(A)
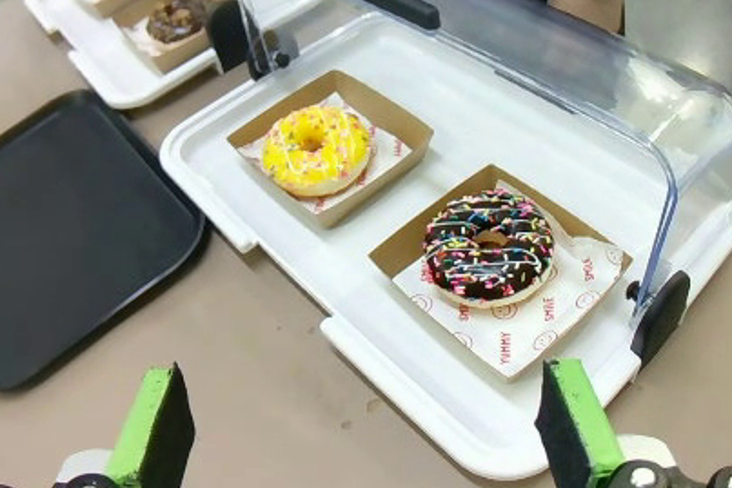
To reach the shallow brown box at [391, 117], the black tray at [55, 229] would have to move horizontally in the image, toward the right.
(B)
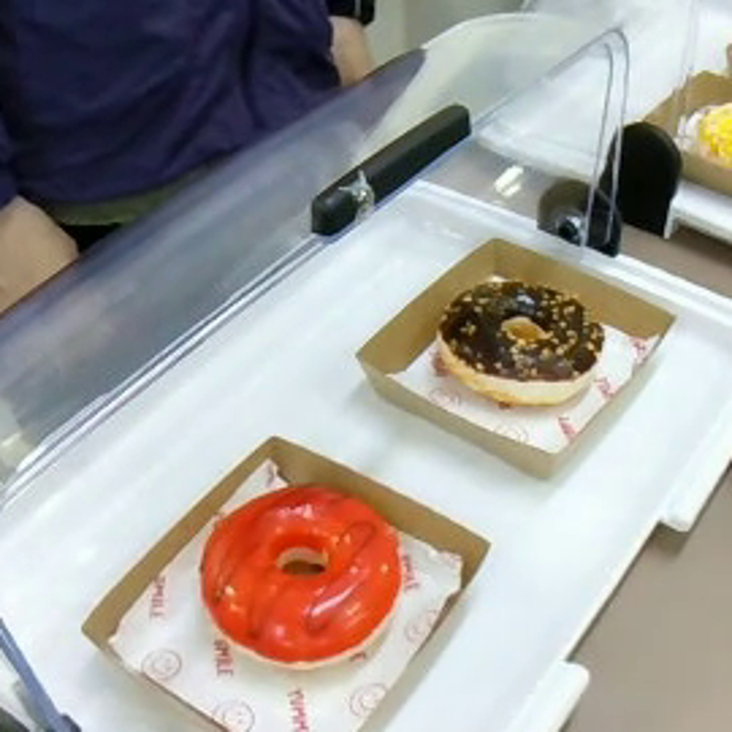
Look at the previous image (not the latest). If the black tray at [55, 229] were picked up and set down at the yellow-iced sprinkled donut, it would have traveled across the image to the right.
